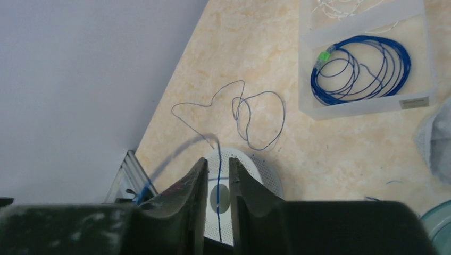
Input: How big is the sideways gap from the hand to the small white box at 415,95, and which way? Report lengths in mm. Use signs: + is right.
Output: +243
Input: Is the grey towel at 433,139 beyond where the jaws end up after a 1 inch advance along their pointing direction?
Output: Yes
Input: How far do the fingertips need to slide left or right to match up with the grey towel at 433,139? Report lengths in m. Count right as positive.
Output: +0.265
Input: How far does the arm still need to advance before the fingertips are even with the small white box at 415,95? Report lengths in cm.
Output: 13.5
